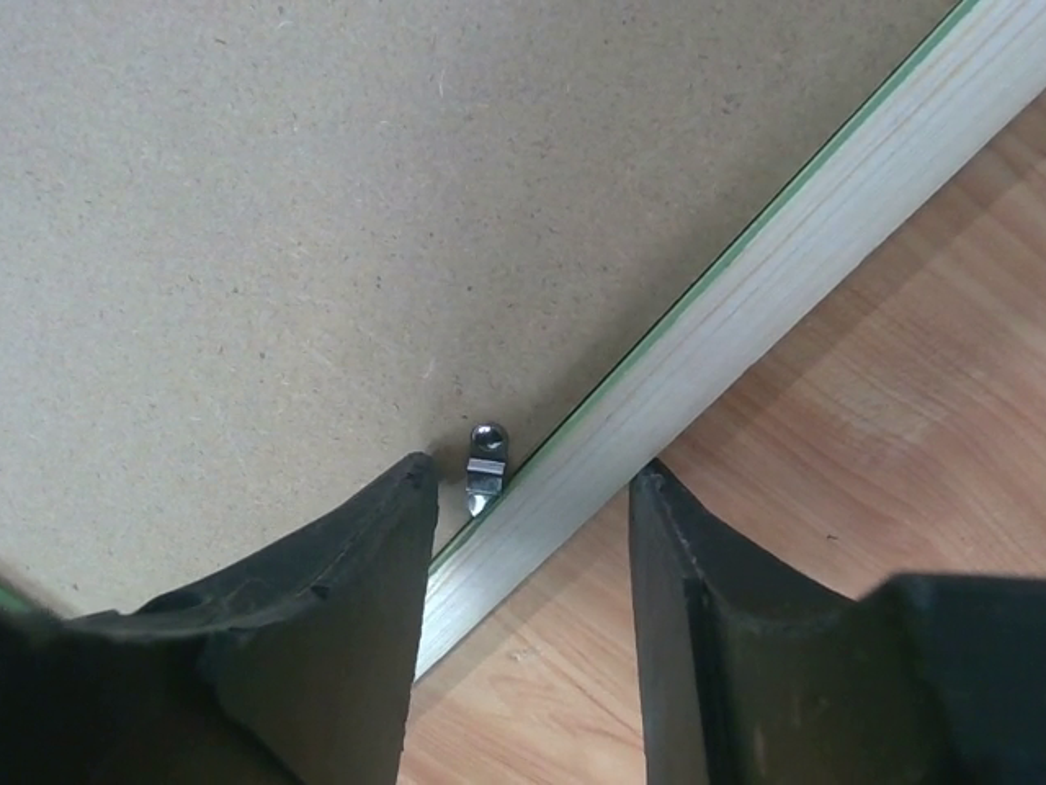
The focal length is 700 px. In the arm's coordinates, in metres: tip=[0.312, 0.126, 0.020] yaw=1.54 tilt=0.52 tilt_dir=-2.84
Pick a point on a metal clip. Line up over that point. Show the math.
Metal clip: pixel (487, 462)
Where the gripper would land: (522, 473)
Error right in the picture ≈ -0.007 m
Error up in the picture ≈ 0.003 m
Picture right, in the arm's axes = (cos(yaw), sin(yaw)) = (cos(1.54), sin(1.54)) = (0.031, 1.000)
Picture up, in the arm's axes = (-sin(yaw), cos(yaw)) = (-1.000, 0.031)
Move = error right × picture right + error up × picture up = -0.007 × (0.031, 1.000) + 0.003 × (-1.000, 0.031) = (-0.003, -0.007) m
Target = tip + move = (0.312, 0.126) + (-0.003, -0.007) = (0.309, 0.119) m
Length of the move = √((-0.003)² + (-0.007)²) = 0.008 m
Already lined up (within 0.02 m)? 0.008 < 0.02, so yes
